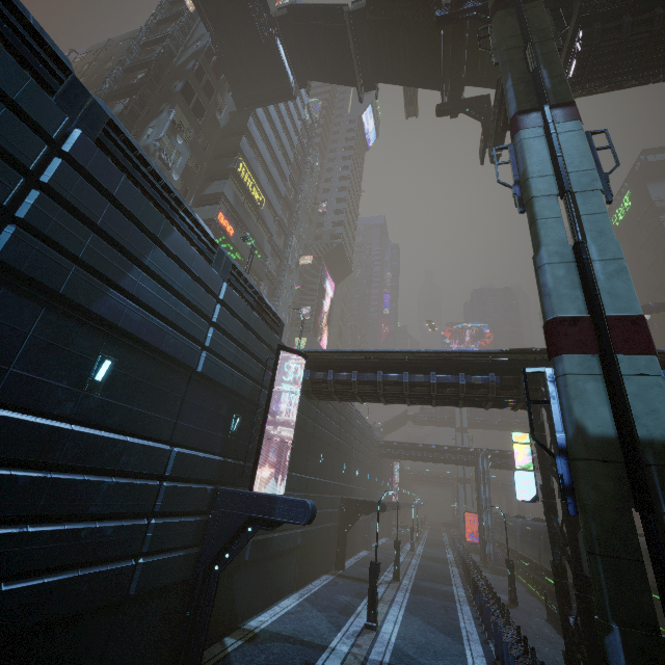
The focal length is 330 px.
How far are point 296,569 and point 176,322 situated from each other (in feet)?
54.4

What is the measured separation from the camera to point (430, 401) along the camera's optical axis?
17.6 meters

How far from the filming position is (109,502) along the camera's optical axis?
26.0ft

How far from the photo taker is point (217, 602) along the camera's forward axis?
39.7ft

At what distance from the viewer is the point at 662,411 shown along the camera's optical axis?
24.4 ft

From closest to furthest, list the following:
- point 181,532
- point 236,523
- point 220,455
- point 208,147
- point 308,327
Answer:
point 181,532, point 236,523, point 220,455, point 208,147, point 308,327

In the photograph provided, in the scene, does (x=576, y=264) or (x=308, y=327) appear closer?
(x=576, y=264)

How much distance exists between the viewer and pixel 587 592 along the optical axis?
11.7 metres

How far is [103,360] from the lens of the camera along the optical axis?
311 inches

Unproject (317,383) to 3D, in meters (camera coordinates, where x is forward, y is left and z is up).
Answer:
(18.67, 0.85, -2.89)

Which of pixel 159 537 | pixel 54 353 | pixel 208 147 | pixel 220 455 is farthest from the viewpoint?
pixel 208 147

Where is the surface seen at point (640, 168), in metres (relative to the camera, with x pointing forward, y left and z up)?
(78.25, -72.50, 38.51)

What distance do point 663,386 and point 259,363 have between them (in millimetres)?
13290

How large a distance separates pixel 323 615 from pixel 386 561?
1793 cm

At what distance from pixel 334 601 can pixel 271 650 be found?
24.0ft

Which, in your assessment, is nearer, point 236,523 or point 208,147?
point 236,523

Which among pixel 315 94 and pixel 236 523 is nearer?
pixel 236 523

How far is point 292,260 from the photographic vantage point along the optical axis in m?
49.7

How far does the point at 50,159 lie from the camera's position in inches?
275

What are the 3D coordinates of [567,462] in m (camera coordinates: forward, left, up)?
(7.74, -5.48, -3.03)

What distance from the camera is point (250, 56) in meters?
28.8

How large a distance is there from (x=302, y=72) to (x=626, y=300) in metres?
33.1

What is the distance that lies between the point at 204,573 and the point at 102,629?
10.3 feet
